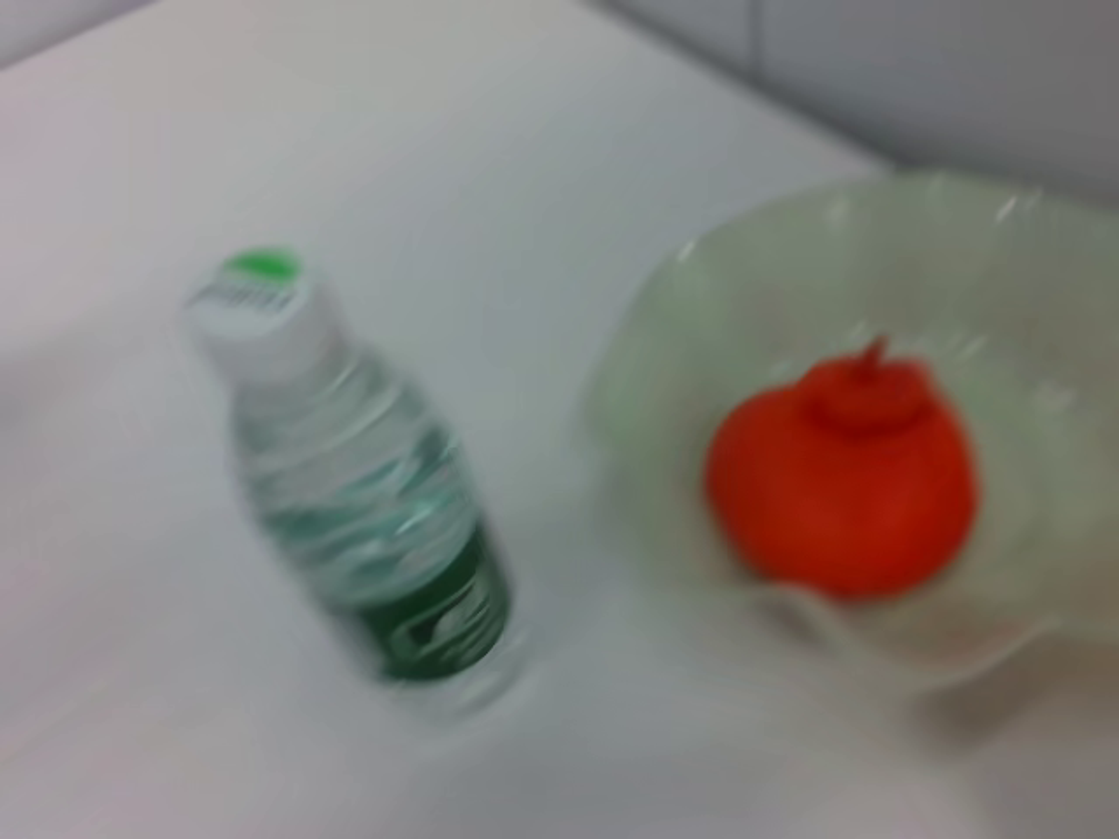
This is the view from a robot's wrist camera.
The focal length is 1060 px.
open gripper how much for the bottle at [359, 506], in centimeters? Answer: 5.7 cm
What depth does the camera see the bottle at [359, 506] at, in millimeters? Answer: 276 mm
